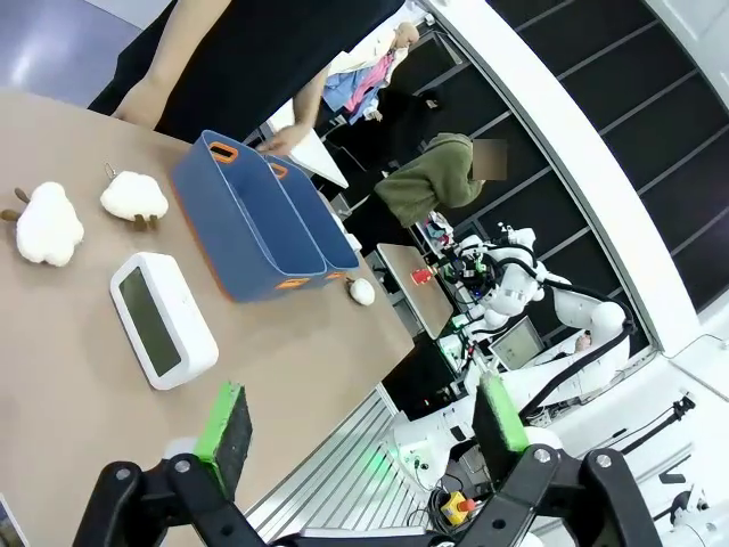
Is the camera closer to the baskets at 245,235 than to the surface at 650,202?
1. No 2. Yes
2
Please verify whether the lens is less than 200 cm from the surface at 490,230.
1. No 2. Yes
1
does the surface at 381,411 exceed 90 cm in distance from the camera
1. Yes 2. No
1
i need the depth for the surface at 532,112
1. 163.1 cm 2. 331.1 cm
2
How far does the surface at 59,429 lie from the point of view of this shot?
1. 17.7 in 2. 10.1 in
2
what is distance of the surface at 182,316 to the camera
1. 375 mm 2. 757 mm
1
